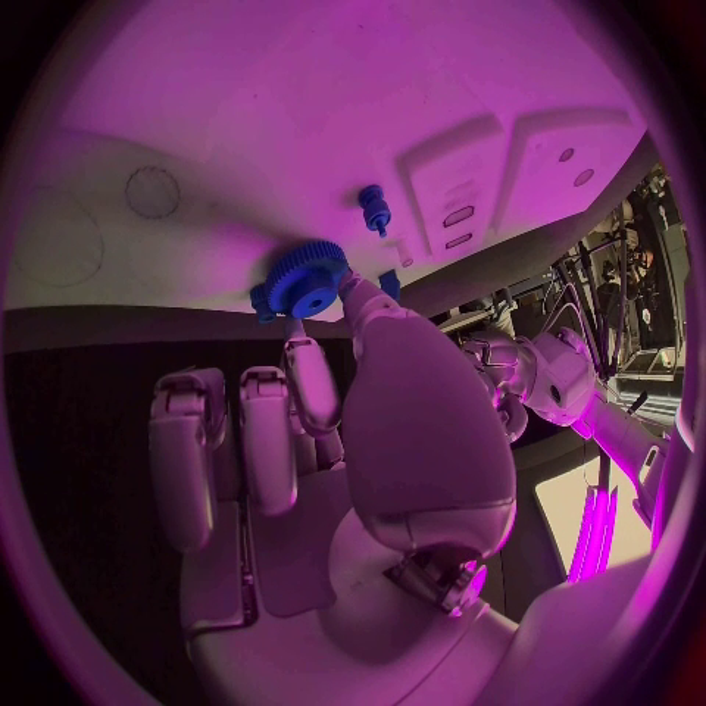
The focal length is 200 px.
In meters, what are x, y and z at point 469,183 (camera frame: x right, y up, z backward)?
(0.069, 0.076, -0.083)

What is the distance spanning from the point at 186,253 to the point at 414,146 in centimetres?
12.3

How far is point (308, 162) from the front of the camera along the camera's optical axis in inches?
2.62

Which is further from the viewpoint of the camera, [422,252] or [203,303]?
[422,252]

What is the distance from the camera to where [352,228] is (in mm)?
117

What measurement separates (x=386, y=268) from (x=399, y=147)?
117 millimetres

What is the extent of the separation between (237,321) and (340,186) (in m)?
0.18

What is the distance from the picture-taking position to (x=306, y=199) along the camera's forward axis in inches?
3.35

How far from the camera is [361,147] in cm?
6.6

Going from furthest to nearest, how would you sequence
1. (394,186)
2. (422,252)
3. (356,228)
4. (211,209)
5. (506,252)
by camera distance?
(506,252), (422,252), (356,228), (394,186), (211,209)

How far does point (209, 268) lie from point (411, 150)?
0.12 meters

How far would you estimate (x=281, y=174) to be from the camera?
0.221 ft

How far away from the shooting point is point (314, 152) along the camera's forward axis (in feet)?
0.21

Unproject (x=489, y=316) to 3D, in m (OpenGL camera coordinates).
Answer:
(1.128, 0.226, -1.334)

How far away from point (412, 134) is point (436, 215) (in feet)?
0.18

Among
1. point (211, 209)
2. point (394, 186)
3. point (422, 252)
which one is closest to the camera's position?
point (211, 209)

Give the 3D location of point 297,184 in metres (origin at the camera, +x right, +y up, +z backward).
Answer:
(-0.022, 0.060, -0.076)

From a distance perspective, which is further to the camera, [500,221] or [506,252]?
[506,252]

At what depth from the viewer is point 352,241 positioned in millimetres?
130

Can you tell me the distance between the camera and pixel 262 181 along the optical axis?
6.7cm

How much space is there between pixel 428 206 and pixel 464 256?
0.12 m

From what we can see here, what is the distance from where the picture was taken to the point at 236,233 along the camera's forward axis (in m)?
0.09

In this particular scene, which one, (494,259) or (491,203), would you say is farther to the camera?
(494,259)
